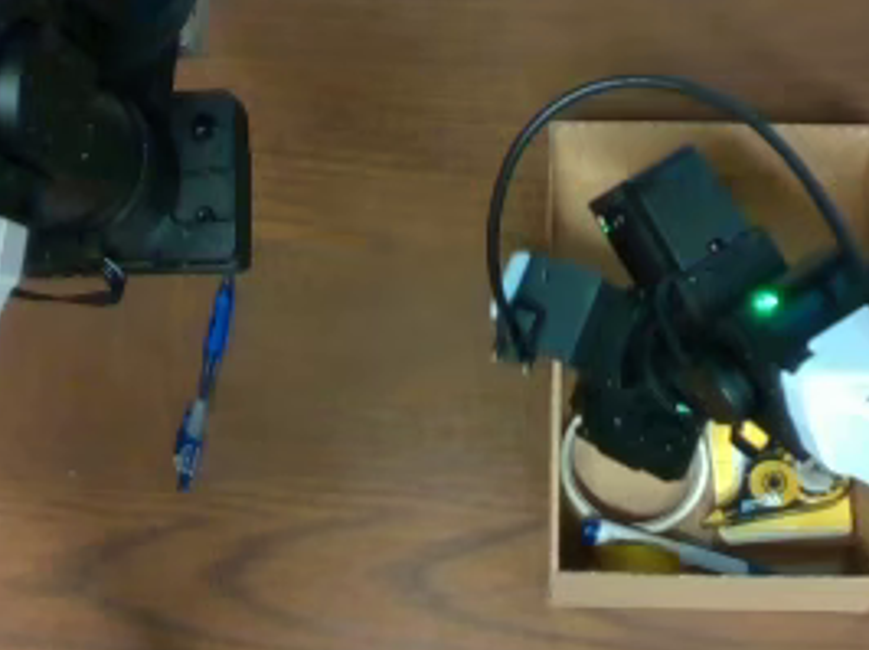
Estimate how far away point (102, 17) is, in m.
0.483
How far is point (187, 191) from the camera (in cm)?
56.2
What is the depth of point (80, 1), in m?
0.470
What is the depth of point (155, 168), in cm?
53.9
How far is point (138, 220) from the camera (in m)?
0.544
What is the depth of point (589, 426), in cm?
76.4
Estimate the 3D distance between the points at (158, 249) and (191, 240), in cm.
1.3
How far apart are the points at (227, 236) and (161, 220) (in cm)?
2.6
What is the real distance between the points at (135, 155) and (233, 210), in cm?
5.0
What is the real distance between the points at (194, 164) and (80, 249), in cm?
5.4
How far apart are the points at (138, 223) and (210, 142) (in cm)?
4.3
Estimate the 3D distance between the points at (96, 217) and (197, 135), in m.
0.064
